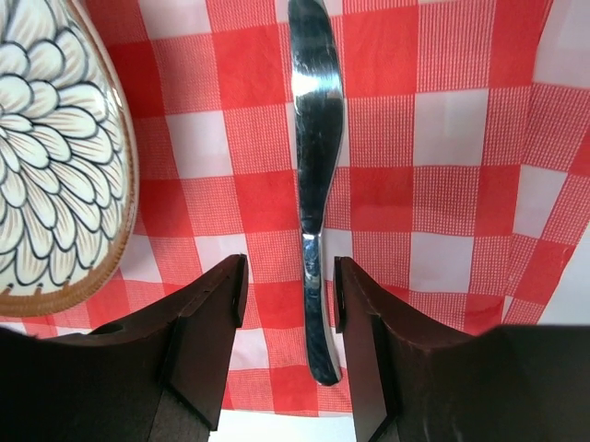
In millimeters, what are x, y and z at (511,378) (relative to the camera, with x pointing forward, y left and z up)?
(32, -18, -14)

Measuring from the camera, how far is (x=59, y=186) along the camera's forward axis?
19.5cm

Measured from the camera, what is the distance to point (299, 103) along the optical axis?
0.527ft

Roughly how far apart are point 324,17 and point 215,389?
142mm

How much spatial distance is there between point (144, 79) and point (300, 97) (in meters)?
0.073

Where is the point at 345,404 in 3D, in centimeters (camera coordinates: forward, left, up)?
(22.4, -2.6, -11.6)

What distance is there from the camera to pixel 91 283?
18.3 cm

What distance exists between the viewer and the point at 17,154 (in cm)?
19.1

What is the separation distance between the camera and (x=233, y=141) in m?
0.171

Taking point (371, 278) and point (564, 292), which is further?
point (564, 292)

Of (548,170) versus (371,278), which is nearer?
(371,278)

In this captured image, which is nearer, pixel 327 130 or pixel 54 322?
pixel 327 130

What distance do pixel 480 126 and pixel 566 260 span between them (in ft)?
0.247

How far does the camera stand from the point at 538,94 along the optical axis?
143 mm

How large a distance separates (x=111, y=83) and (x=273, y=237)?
100mm

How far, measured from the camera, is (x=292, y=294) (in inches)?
8.08

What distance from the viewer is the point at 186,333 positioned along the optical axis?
82mm
